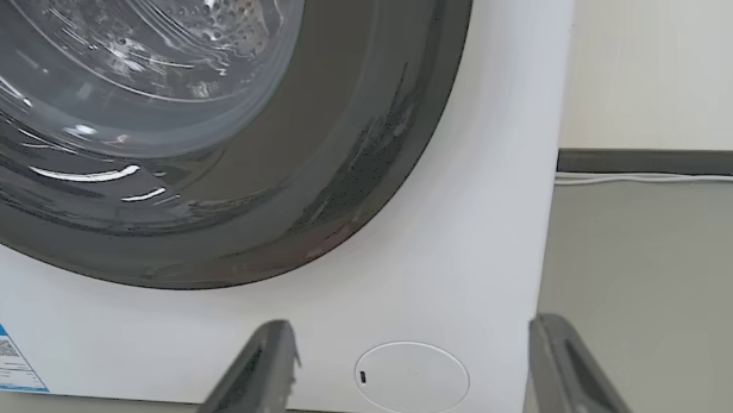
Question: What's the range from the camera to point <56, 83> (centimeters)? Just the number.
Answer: 43.9

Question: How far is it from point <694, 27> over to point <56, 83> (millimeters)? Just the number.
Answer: 747

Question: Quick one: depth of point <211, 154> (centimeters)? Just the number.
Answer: 40.2

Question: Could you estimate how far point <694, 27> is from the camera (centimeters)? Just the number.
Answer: 74.7

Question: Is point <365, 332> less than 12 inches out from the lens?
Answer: no

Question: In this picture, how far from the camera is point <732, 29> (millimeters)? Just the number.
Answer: 741

